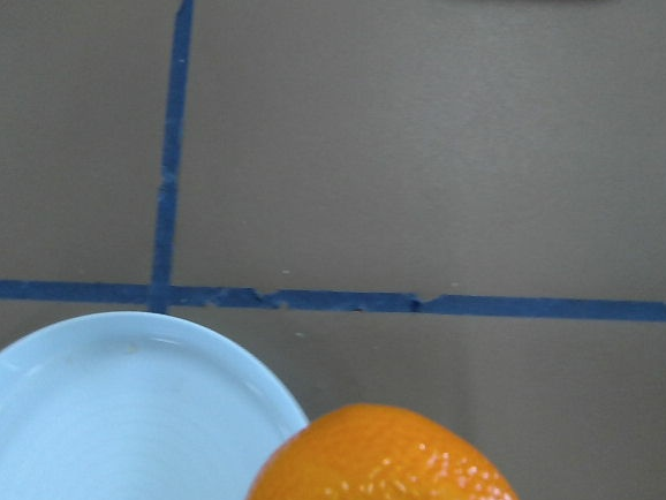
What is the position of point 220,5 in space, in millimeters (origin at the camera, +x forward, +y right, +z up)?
(303, -64, 140)

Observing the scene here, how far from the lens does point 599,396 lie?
0.254 metres

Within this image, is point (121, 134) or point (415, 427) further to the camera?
point (121, 134)

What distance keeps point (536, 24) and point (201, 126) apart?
0.195 metres

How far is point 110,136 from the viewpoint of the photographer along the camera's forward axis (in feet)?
0.939

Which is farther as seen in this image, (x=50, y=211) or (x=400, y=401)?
(x=50, y=211)

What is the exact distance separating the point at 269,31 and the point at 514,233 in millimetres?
174

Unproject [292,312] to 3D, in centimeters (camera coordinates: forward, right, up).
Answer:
(26.4, -2.0, -3.1)

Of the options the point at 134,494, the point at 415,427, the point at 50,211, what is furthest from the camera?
the point at 50,211

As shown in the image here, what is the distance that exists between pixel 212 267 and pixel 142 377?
0.062 metres

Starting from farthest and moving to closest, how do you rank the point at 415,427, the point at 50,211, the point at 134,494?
the point at 50,211
the point at 134,494
the point at 415,427

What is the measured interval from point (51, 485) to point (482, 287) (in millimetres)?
225

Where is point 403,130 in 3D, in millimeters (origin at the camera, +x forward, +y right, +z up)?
(285, 38, 64)

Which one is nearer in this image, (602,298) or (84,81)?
(602,298)

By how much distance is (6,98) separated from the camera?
29.2cm

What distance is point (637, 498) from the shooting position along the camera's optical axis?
24.4 centimetres

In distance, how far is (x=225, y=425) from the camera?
0.249 metres

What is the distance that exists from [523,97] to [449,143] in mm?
49

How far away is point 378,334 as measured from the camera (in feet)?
0.857

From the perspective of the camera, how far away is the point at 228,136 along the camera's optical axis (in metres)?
0.285

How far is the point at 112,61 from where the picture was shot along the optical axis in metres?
0.296

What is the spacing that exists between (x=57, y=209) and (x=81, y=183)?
1.8 cm

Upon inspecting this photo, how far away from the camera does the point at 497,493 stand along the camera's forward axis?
0.138m
